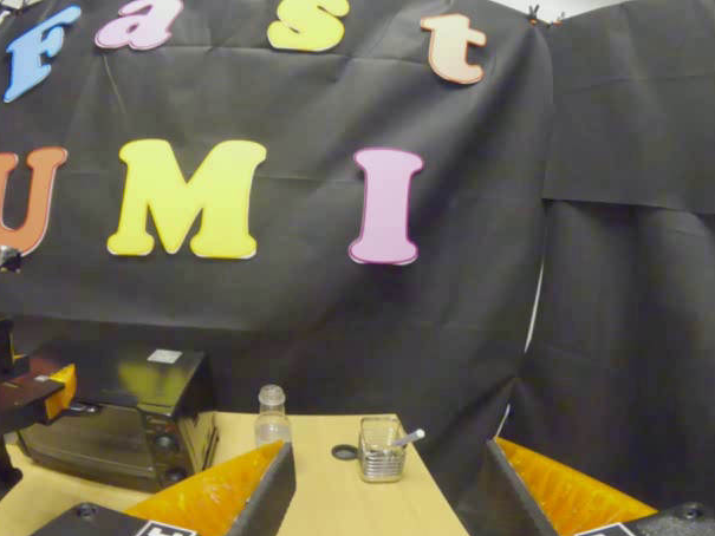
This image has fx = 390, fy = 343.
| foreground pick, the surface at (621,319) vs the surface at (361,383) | The surface at (621,319). |
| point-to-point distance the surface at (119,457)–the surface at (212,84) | 89.2 cm. |
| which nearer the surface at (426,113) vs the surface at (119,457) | The surface at (119,457). |
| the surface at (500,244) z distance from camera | 93.3 cm. |
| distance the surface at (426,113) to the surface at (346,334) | 65.6 cm. |
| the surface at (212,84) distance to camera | 76.6 cm. |
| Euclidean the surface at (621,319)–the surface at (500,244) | 37.9 cm. |
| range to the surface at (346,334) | 86.9 cm. |
